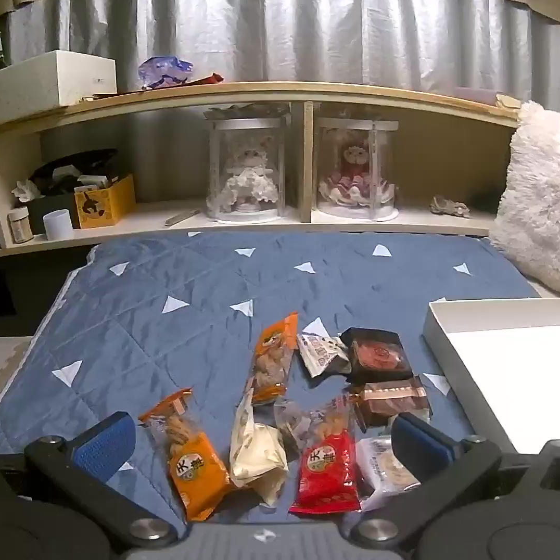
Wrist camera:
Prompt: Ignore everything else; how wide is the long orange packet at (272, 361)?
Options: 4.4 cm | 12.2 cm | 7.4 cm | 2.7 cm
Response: 4.4 cm

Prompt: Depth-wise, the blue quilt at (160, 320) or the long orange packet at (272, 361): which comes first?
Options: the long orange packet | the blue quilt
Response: the long orange packet

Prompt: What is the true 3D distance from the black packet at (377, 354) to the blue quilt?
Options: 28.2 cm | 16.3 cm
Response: 28.2 cm

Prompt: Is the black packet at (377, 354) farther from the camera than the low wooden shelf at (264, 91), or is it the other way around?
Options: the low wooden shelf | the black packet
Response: the low wooden shelf

